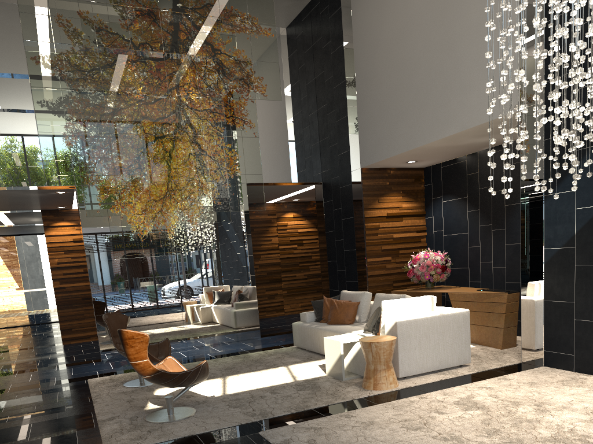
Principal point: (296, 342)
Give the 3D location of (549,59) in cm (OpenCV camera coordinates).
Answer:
(253, -284, 500)

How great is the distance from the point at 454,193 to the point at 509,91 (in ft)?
14.1

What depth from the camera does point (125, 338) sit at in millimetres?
4439

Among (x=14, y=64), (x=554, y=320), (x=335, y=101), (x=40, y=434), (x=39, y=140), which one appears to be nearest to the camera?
(x=40, y=434)

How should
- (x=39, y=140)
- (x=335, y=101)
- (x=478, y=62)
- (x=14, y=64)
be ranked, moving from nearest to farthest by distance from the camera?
(x=478, y=62)
(x=39, y=140)
(x=14, y=64)
(x=335, y=101)

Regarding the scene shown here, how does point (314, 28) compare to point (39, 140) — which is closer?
point (39, 140)

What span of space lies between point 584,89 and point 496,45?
1.31 m

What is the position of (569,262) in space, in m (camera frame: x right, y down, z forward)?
(2.80, -0.82, 5.12)

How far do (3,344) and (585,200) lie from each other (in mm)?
11682

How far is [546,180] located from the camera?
5218 mm

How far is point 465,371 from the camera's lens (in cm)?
563

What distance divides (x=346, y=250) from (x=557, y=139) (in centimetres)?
587

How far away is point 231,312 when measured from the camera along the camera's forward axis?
29.7 ft

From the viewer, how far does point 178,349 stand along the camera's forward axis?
28.6ft

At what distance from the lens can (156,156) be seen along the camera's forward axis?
7323mm

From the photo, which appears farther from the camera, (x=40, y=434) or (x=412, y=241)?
(x=412, y=241)

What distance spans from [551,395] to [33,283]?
15.6 metres

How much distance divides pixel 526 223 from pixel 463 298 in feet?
5.88

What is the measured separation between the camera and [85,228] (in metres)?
7.87

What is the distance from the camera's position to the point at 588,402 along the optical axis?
4.25 m

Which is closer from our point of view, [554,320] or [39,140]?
[554,320]

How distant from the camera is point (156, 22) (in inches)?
280

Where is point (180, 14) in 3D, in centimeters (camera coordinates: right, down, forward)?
(-167, -476, 724)
